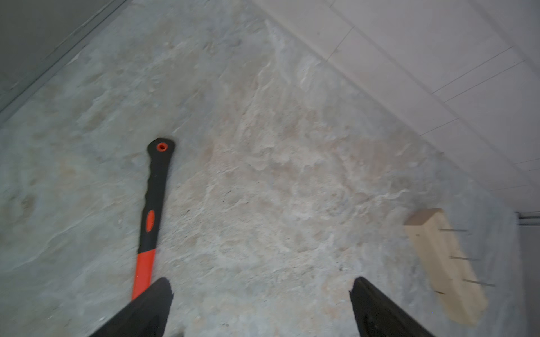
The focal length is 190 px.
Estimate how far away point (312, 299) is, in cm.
30.3
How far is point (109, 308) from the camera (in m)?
0.219
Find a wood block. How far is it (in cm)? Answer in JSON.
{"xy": [462, 296], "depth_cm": 37.7}
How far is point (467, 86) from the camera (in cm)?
40.8
